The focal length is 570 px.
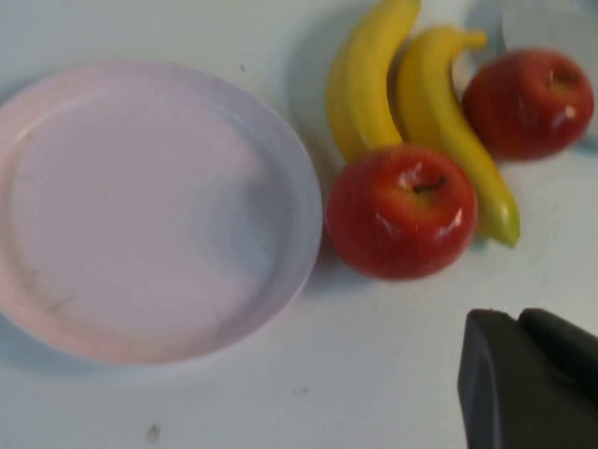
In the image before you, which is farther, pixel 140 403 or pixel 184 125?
pixel 184 125

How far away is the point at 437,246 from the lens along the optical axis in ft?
0.898

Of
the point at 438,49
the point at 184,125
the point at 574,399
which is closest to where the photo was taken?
the point at 574,399

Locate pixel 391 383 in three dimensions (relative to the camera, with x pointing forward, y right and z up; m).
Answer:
(0.313, 0.053, -0.080)

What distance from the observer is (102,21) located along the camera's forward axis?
1.194ft

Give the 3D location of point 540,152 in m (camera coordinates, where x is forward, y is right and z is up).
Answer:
(0.346, 0.148, 0.051)

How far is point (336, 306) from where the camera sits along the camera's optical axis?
1.058ft

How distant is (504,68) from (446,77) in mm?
37

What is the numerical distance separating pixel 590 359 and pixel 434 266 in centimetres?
19.4

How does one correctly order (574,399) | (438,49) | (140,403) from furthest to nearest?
1. (438,49)
2. (140,403)
3. (574,399)

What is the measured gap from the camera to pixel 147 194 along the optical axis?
0.315m

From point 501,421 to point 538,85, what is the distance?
312mm

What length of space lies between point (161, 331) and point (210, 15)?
8.95 inches

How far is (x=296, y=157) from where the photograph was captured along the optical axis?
13.45 inches

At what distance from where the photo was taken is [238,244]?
0.317 m

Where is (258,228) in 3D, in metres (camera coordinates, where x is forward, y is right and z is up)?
(0.324, -0.021, 0.005)

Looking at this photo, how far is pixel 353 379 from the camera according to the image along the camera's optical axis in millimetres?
308

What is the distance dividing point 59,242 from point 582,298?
32.2 cm

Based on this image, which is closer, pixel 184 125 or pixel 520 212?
pixel 184 125

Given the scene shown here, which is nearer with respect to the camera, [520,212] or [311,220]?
[311,220]

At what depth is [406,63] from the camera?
387 millimetres

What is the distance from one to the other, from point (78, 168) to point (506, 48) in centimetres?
33.9

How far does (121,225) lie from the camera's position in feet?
0.995
